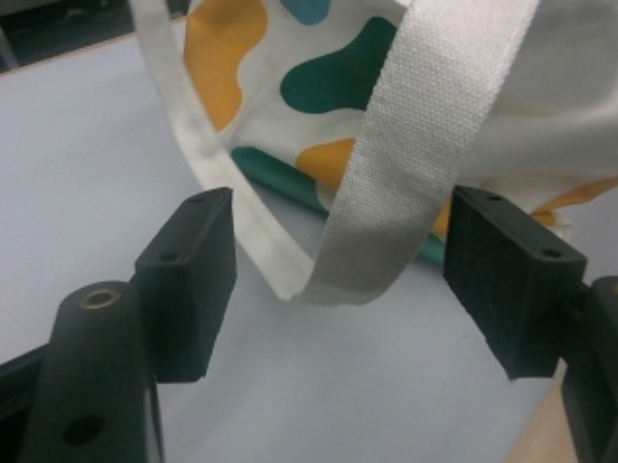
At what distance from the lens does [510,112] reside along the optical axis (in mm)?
183

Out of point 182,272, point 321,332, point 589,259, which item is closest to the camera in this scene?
point 182,272

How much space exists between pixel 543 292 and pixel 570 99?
13.9cm

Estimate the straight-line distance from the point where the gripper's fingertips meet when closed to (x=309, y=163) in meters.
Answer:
0.129

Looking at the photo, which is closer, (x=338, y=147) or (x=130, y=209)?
(x=338, y=147)

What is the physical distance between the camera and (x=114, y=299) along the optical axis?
0.240 feet

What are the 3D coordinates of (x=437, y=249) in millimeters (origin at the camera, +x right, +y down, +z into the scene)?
(79, 11, 255)

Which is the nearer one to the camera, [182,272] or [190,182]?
[182,272]

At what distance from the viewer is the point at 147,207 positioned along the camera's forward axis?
296 mm

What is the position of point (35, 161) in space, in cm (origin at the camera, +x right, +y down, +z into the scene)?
(-21.2, -5.5, 32.6)

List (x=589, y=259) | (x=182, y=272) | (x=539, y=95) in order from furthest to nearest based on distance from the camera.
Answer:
(x=589, y=259) > (x=539, y=95) > (x=182, y=272)

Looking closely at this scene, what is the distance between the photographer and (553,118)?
17.9 centimetres

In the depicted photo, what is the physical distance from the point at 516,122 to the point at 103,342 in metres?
0.183

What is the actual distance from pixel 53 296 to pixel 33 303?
0.41 inches

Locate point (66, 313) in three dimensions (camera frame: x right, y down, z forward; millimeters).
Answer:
(-41, 14, 70)

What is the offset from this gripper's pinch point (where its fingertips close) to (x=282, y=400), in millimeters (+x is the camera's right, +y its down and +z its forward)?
(-19, 90, 104)

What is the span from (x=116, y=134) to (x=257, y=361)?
237 millimetres

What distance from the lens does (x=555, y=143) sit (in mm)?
181

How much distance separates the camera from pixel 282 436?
0.200m

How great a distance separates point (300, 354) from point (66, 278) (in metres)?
0.149

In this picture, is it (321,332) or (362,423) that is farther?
(321,332)

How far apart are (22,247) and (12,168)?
87 mm

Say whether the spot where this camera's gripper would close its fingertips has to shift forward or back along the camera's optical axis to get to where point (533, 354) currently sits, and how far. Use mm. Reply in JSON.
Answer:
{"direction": "back", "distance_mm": 28}

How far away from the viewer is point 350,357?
22.9cm

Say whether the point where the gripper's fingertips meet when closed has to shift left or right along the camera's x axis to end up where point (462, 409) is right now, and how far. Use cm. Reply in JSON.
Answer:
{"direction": "right", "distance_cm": 7.2}

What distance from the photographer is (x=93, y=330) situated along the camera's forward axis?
6.6 cm

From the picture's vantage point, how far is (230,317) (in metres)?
0.242
